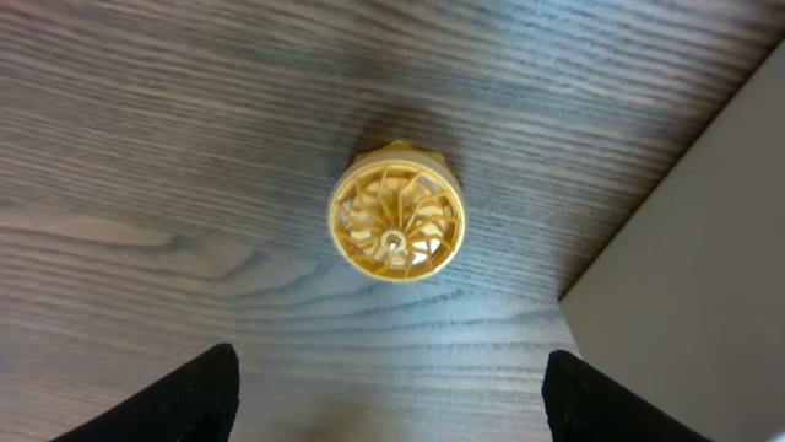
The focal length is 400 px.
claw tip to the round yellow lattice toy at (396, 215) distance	2.3 inches
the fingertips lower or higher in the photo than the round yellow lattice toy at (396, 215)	lower
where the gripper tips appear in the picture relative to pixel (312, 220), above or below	below
